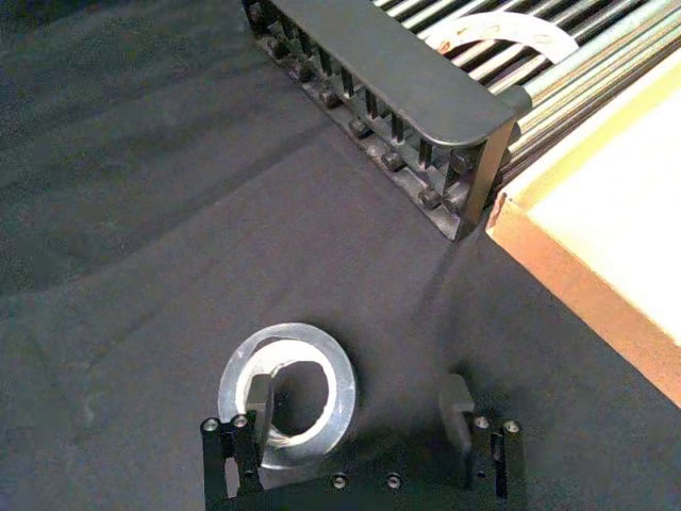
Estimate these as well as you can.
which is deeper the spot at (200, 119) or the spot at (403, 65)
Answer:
Of the two, the spot at (200, 119) and the spot at (403, 65), the farther is the spot at (200, 119).
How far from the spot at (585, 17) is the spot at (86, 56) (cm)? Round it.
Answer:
The spot at (86, 56) and the spot at (585, 17) sit about 37 cm from each other.
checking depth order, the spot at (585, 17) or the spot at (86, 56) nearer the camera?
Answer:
Looking at the spot at (585, 17) and the spot at (86, 56), the camera sits closer to the spot at (585, 17).
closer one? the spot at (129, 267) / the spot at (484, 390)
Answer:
Of the spot at (129, 267) and the spot at (484, 390), the lower depth value goes to the spot at (484, 390).
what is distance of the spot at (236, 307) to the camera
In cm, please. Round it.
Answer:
The distance from the camera to the spot at (236, 307) is 22 cm.
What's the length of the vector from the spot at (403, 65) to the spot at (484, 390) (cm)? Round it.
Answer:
The straight-line distance between the spot at (403, 65) and the spot at (484, 390) is 14 cm.
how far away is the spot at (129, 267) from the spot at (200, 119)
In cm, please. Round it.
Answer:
The 3D distance between the spot at (200, 119) and the spot at (129, 267) comes to 11 cm.
